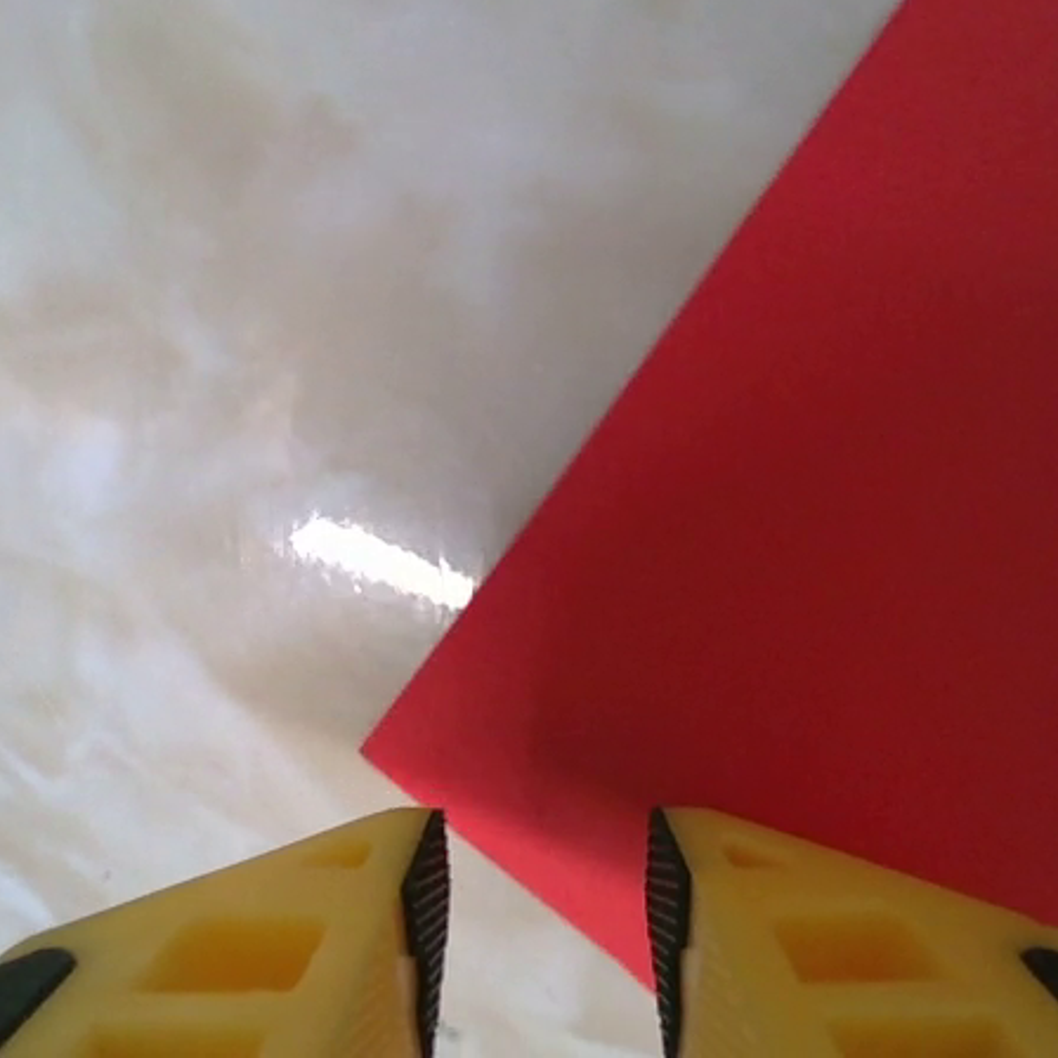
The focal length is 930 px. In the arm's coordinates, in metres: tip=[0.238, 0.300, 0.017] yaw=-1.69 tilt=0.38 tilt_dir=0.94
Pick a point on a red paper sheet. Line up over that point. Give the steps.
Red paper sheet: at (912, 572)
Spot straight below the gripper: (574, 805)
Error right in the picture ~ 0.032 m
Error up in the picture ~ 0.030 m
Picture right, in the arm's axes = (cos(yaw), sin(yaw)) = (cos(-1.69), sin(-1.69)) = (-0.119, -0.993)
Picture up, in the arm's axes = (-sin(yaw), cos(yaw)) = (0.993, -0.119)
Move = error right * picture right + error up * picture up = 0.032 * (-0.119, -0.993) + 0.030 * (0.993, -0.119) = (0.026, -0.035) m
New position = tip + move = (0.238, 0.300) + (0.026, -0.035) = (0.264, 0.265) m
Distance to move = sqrt(0.026**2 + (-0.035)**2) = 0.044 m
Lined up to begin with (within 0.02 m)? 0.044 >= 0.02, so no
